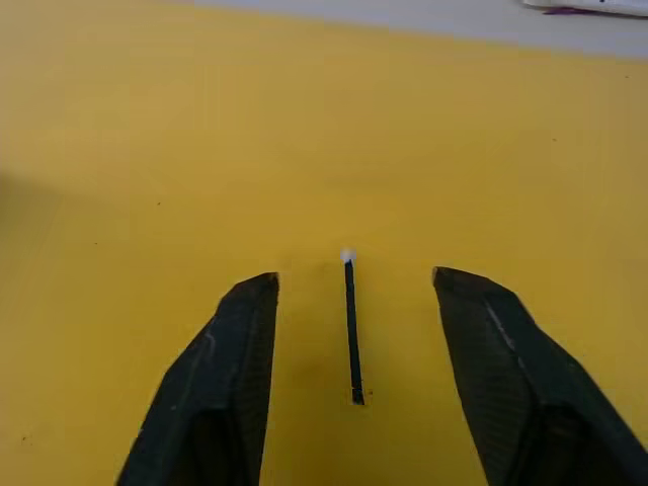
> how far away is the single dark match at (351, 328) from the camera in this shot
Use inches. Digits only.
4.5
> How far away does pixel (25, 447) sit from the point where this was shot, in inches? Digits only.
3.6
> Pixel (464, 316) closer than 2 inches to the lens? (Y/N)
N.
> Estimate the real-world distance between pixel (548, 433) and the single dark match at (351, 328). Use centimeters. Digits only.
6.0
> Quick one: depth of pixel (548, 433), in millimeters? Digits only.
59
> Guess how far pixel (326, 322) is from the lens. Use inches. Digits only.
4.5
